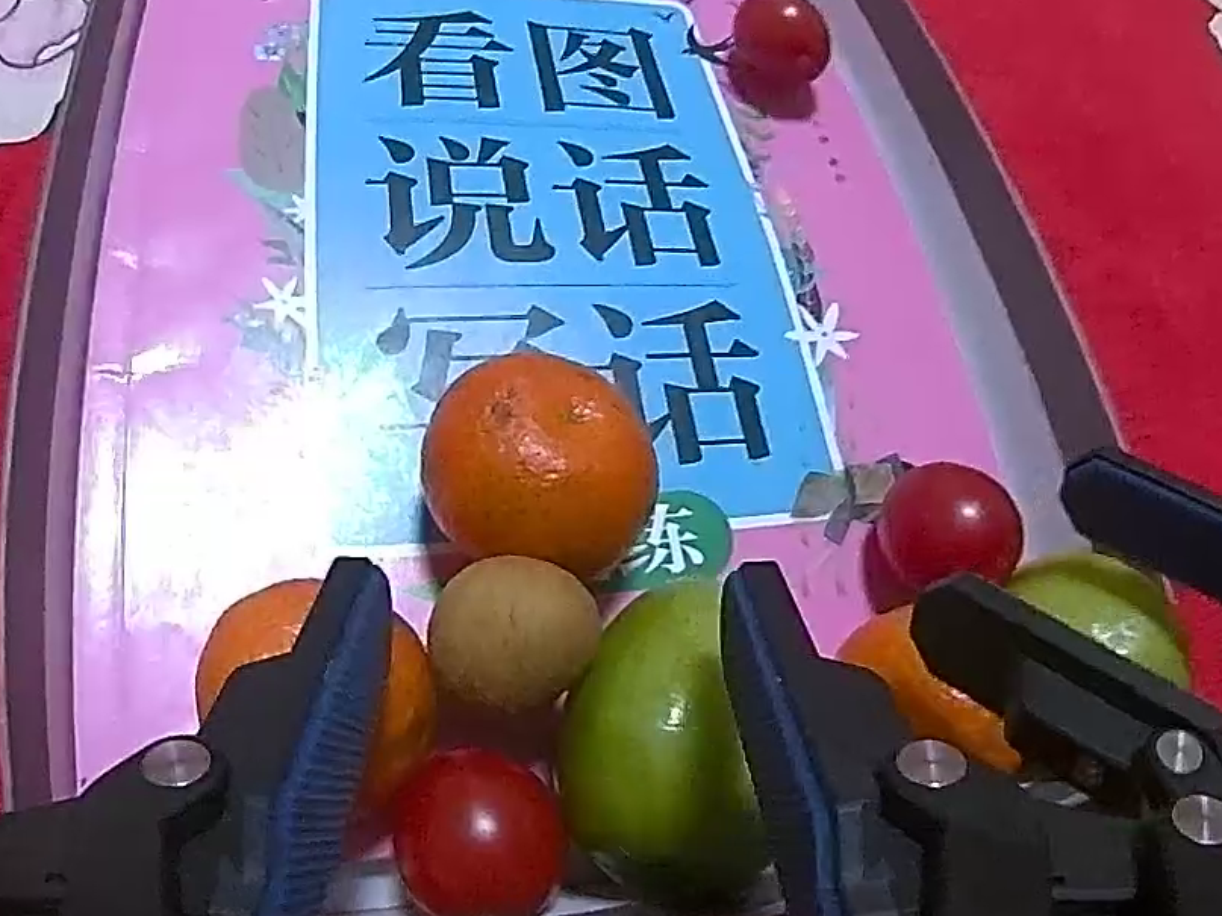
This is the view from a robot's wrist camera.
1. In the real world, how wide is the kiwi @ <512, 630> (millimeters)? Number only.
27
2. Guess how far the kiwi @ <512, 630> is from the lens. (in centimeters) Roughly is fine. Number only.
14
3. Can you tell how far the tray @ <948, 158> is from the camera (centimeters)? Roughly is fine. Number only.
25
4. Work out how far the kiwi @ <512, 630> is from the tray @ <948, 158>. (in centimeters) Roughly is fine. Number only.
19
